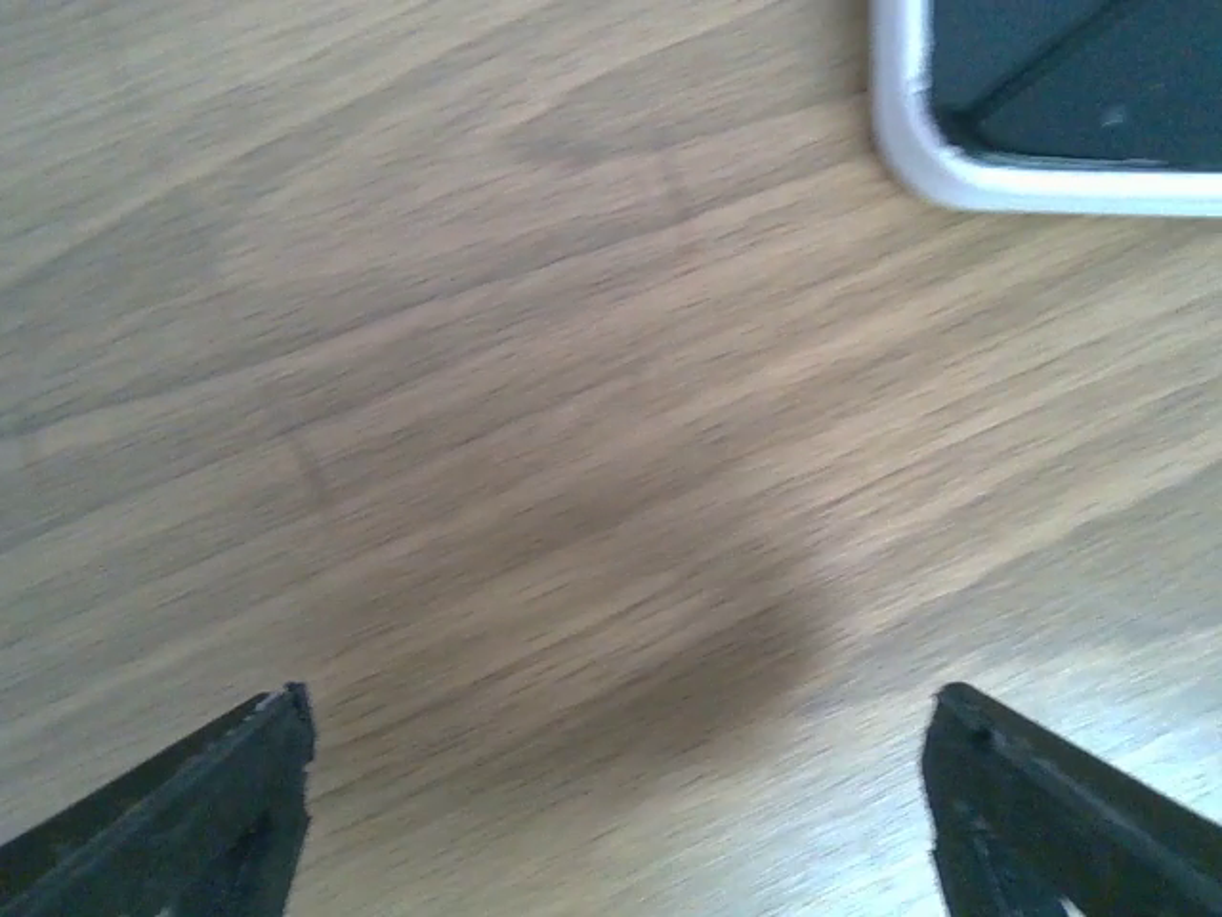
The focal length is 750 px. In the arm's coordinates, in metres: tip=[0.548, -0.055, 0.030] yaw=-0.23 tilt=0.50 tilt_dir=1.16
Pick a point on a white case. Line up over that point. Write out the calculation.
White case: at (951, 180)
Where the gripper would land: (605, 707)
Error right in the picture ≈ 0.047 m
Error up in the picture ≈ 0.073 m
Picture right, in the arm's axes = (cos(yaw), sin(yaw)) = (cos(-0.23), sin(-0.23)) = (0.974, -0.228)
Picture up, in the arm's axes = (-sin(yaw), cos(yaw)) = (0.228, 0.974)
Move = error right × picture right + error up × picture up = 0.047 × (0.974, -0.228) + 0.073 × (0.228, 0.974) = (0.062, 0.060) m
New position = tip + move = (0.548, -0.055) + (0.062, 0.060) = (0.610, 0.005) m
Distance to move = √(0.062² + 0.060²) = 0.086 m
Lined up before moving (within 0.02 m)? 0.086 ≥ 0.02, so no
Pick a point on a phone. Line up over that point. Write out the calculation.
Phone: at (1037, 106)
Where the gripper would land: (605, 707)
Error right in the picture ≈ 0.060 m
Error up in the picture ≈ 0.083 m
Picture right, in the arm's axes = (cos(yaw), sin(yaw)) = (cos(-0.23), sin(-0.23)) = (0.974, -0.228)
Picture up, in the arm's axes = (-sin(yaw), cos(yaw)) = (0.228, 0.974)
Move = error right × picture right + error up × picture up = 0.060 × (0.974, -0.228) + 0.083 × (0.228, 0.974) = (0.077, 0.067) m
New position = tip + move = (0.548, -0.055) + (0.077, 0.067) = (0.625, 0.012) m
Distance to move = √(0.077² + 0.067²) = 0.102 m
Lined up before moving (within 0.02 m)? 0.102 ≥ 0.02, so no
